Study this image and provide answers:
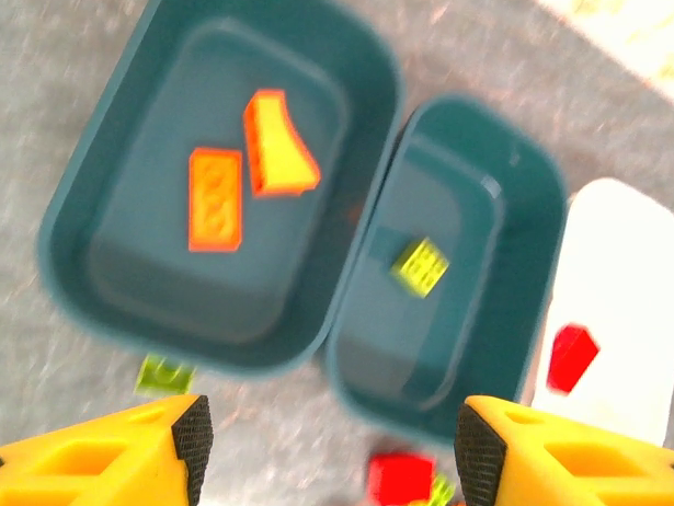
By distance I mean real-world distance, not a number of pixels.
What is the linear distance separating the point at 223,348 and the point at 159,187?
0.381 ft

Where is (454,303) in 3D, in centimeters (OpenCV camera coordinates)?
(10.3, 4.5, 38.1)

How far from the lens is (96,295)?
0.858 feet

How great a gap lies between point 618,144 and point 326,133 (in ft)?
1.18

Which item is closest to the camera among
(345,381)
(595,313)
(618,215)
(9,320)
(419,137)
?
(9,320)

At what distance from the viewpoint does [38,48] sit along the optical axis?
0.872 feet

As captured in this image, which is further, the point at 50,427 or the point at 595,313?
the point at 595,313

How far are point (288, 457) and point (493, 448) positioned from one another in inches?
10.86

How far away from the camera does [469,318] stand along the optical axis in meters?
0.38

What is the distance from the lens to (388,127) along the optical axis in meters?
0.29

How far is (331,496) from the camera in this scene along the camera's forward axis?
32.8cm

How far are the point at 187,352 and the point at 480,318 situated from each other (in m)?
0.25

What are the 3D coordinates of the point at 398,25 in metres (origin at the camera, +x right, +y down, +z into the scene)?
(0.053, -0.198, 0.376)

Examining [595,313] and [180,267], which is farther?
[595,313]

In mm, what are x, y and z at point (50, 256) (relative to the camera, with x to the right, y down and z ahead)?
(-142, 2, 209)

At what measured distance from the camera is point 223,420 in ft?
0.98

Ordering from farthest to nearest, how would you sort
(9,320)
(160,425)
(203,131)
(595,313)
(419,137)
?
(595,313)
(419,137)
(203,131)
(9,320)
(160,425)

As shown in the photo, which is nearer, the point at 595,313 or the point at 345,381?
the point at 345,381

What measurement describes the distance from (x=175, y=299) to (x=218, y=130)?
0.402 feet

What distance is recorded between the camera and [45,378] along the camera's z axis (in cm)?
25.8

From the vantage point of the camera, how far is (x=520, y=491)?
0.215ft

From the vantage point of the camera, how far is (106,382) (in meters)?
0.27

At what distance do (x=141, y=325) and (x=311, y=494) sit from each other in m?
0.18
